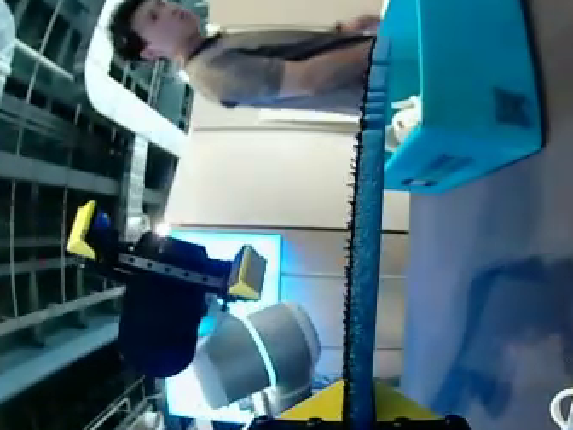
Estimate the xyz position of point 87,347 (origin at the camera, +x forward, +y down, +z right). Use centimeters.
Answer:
(520.4, 209.4, -353.3)

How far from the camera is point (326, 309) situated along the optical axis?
6.028 feet

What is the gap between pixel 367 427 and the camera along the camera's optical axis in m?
0.08

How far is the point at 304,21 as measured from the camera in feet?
7.44

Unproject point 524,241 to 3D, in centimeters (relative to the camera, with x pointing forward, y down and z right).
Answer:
(33.7, 2.5, 26.3)

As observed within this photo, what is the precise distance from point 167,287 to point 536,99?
1.322 ft

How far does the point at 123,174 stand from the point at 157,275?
6783 mm

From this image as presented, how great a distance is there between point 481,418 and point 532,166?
34.5 centimetres

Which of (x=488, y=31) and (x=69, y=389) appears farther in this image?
(x=69, y=389)

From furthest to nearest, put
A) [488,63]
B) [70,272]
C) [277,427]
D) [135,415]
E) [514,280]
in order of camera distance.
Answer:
[135,415]
[70,272]
[514,280]
[488,63]
[277,427]

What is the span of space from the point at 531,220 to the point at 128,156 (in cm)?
676.7

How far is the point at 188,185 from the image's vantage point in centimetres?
205.3

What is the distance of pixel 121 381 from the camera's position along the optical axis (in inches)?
250.32

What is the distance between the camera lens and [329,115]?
2168mm

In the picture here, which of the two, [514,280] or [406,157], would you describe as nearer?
[514,280]

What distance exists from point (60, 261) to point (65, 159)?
1.64 metres

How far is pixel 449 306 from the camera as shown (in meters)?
0.56

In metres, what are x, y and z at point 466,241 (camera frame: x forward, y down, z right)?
(0.506, 0.038, 0.278)

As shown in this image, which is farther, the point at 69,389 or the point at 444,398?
the point at 69,389

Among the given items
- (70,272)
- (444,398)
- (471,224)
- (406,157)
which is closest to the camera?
(406,157)

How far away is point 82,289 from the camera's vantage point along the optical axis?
5753 millimetres

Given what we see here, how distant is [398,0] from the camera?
1.640 feet

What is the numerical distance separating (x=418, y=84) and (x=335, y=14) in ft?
6.04
